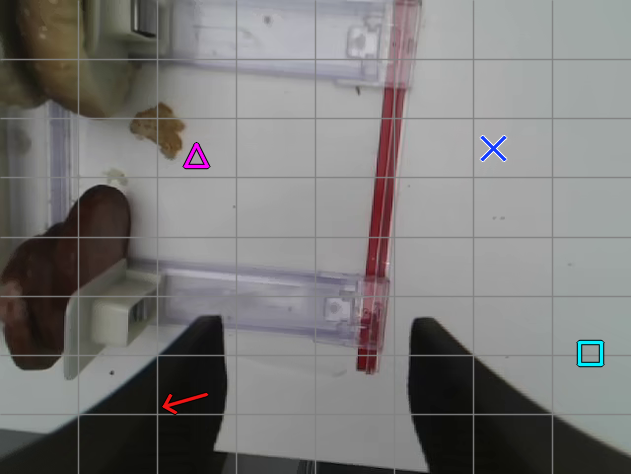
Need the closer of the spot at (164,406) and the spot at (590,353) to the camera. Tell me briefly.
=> the spot at (164,406)
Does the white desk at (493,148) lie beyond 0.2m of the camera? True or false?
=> true
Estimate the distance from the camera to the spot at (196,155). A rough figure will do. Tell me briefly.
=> Depth: 0.24m.
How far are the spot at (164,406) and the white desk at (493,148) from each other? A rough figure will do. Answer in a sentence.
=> They're about 0.20m apart.
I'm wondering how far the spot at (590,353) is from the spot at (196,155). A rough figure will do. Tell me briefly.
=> About 0.23m.
